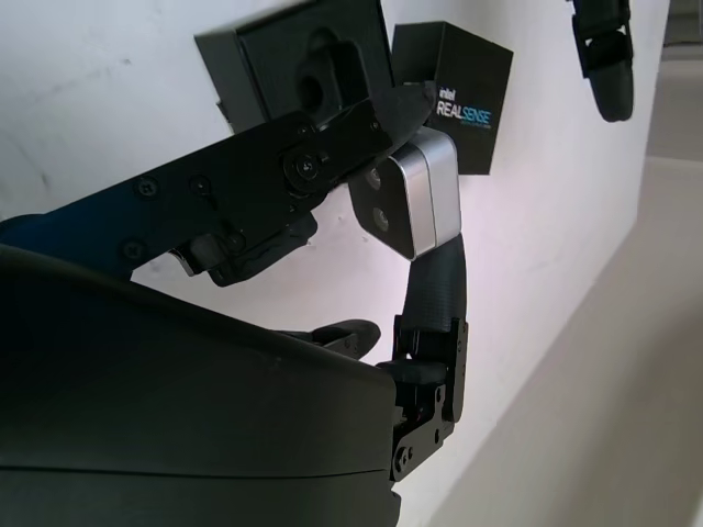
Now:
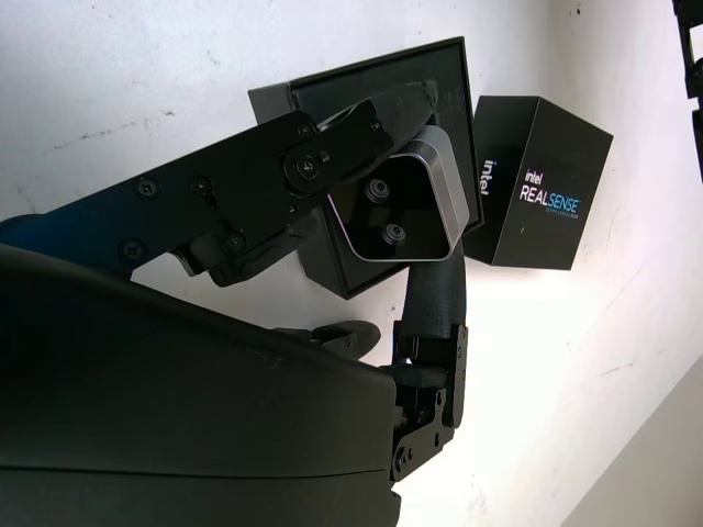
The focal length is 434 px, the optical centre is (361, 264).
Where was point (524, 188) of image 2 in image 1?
[440, 104]
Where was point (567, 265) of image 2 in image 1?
[486, 170]
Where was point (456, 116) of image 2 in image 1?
[375, 49]
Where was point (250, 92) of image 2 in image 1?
[197, 38]
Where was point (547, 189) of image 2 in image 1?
[460, 103]
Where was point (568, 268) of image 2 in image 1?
[487, 173]
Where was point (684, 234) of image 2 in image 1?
[591, 139]
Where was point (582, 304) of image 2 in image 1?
[507, 208]
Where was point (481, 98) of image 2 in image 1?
[396, 27]
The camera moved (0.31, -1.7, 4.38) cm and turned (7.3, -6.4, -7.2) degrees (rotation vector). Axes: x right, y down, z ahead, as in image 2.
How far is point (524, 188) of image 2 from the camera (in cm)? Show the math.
Match in image 1: (440, 104)
Lens distortion: small
With the camera's turn undone = (440, 104) rotated by (-7.3, 6.4, 7.2) degrees = (503, 174)
Parallax in x = 503 - 524 = -21 px
Pixels from centre = 503 - 361 = 142 px
Depth = (focal length * move right - pixels from centre * move ahead) / parallax = (434 * 0.31 - 142 * 4.38) / (-21) = (134.54 - 621.96) / (-21) = -487.42 / (-21) = 23.2 cm
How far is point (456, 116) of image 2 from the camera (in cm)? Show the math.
Match in image 1: (375, 49)
Lens distortion: small
With the camera's turn undone = (375, 49) rotated by (-7.3, 6.4, 7.2) degrees = (444, 118)
Parallax in x = 444 - 456 = -12 px
Pixels from centre = 444 - 361 = 83 px
Depth = (focal length * move right - pixels from centre * move ahead) / parallax = (434 * 0.31 - 83 * 4.38) / (-12) = (134.54 - 363.54) / (-12) = -229 / (-12) = 19.1 cm
